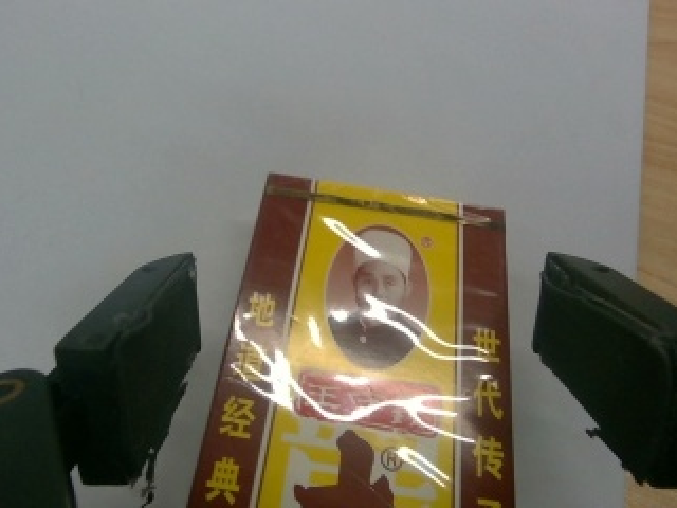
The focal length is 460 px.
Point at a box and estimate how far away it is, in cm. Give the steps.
Position in the image: (360, 411)
Opposite edges: (229, 340), (506, 340)
Apparent span = 506 − 229 = 277 px
Actual span ≈ 5.9 cm
Distance = focal length × actual span ÷ apparent span = 460 × 5.9 ÷ 277 = 9.8 cm
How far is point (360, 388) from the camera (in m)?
0.092
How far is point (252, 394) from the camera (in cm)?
9.0
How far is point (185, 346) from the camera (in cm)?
8.3
